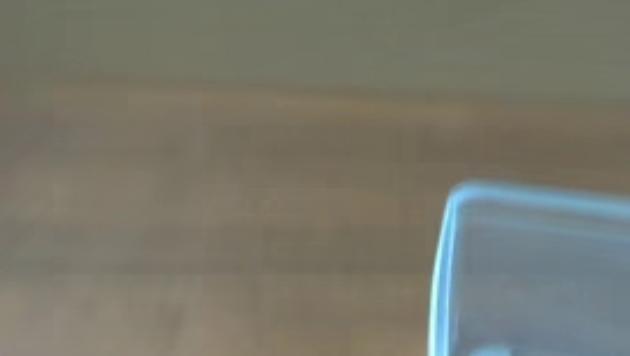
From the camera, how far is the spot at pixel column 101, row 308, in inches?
18.0 inches
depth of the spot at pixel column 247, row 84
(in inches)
27.0 inches
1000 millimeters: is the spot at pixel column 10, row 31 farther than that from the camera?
no
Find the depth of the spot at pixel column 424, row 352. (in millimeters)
435 millimeters
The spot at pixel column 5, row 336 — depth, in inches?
17.3 inches
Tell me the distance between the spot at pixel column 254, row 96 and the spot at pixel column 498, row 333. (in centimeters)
31.9 centimeters
